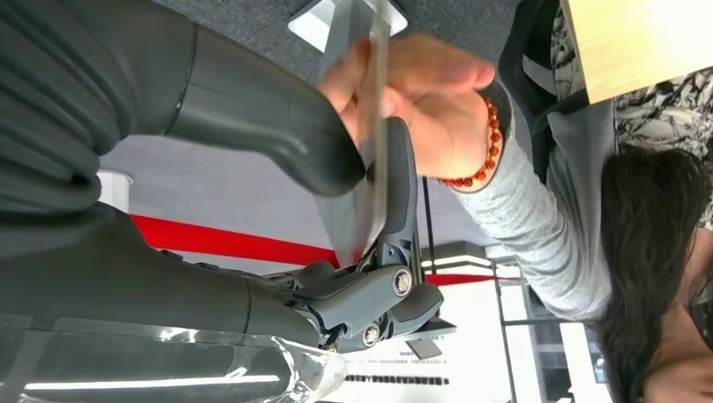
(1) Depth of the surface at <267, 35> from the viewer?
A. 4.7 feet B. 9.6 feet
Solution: A
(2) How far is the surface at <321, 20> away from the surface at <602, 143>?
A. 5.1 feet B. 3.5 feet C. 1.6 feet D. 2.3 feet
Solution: B
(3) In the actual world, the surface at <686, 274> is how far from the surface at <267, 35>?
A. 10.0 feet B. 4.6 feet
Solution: B
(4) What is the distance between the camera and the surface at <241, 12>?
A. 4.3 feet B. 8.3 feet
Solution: A
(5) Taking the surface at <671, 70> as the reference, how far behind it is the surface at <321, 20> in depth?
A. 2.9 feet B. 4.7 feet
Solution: A
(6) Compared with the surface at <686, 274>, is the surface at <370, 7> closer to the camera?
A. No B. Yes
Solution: A
